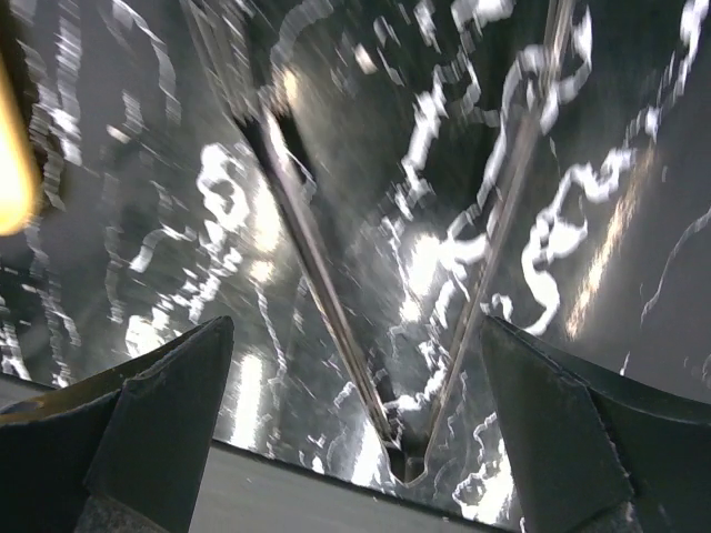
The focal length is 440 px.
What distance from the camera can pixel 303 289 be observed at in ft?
0.798

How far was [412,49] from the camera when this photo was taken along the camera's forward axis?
0.187 meters

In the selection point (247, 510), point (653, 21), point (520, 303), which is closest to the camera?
point (653, 21)

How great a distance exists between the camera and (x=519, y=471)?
11.5 centimetres

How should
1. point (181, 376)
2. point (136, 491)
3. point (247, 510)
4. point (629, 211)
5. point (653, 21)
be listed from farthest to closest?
1. point (247, 510)
2. point (629, 211)
3. point (653, 21)
4. point (181, 376)
5. point (136, 491)

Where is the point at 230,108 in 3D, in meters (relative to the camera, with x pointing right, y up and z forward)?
(-0.063, 0.080, 0.211)

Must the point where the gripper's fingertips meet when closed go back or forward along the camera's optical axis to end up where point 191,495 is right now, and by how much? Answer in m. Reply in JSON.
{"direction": "back", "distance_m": 0.035}

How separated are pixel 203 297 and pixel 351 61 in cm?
15.5

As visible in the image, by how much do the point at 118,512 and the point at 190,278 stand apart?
18.7 centimetres

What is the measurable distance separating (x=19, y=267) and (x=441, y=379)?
0.899ft

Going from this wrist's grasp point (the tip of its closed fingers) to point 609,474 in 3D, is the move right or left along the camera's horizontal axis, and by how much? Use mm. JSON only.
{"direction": "right", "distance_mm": 44}

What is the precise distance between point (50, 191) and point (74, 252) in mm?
38

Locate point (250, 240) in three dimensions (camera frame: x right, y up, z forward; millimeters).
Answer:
(-60, 17, 238)

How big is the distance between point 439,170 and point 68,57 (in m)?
0.194

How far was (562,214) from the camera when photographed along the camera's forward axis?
0.202 meters

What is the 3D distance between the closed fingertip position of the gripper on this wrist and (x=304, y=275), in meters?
0.097

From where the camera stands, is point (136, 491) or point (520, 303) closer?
point (136, 491)

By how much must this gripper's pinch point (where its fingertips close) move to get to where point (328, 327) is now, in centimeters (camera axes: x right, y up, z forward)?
(-1.6, -1.3, 10.1)

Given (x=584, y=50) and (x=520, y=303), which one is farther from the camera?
(x=520, y=303)

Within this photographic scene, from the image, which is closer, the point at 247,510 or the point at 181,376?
the point at 181,376

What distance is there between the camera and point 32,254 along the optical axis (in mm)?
269

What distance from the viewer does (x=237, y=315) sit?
25.9cm

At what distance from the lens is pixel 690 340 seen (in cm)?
21.4

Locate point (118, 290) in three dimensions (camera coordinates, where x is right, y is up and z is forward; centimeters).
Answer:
(-15.0, -1.2, 26.8)

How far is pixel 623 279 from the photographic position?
8.22 inches

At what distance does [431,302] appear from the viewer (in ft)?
0.762

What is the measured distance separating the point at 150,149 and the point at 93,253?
0.081 m
